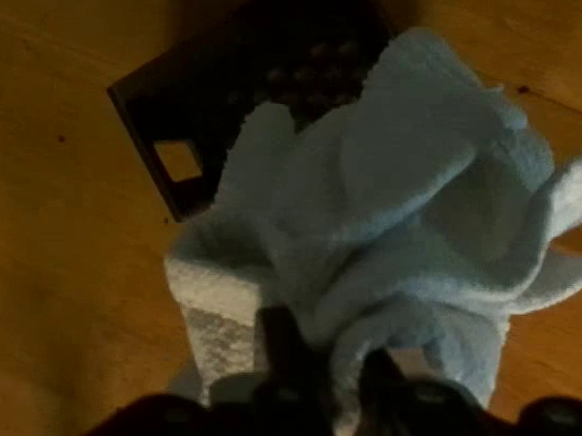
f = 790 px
> Need to know how much deeper the spot at (44, 359) is than the spot at (482, 362).
A. 38.0 cm
B. 68.9 cm
A.
> I need to know which is nearer the camera, the spot at (387, 256) or the spot at (118, 122).
A. the spot at (118, 122)
B. the spot at (387, 256)
B.
> Compute the depth of the spot at (77, 46) in camera coordinates.
A. 85.4 cm
B. 19.2 cm
C. 31.6 cm
D. 51.9 cm
D.
> What depth would a depth sensor at the camera report for the spot at (35, 374)?
A. 55.1 cm
B. 26.3 cm
A.
> Guess how far the spot at (476, 24) is from the lens.
A. 86.2 cm
B. 150.0 cm
C. 261.1 cm
D. 49.5 cm
D.
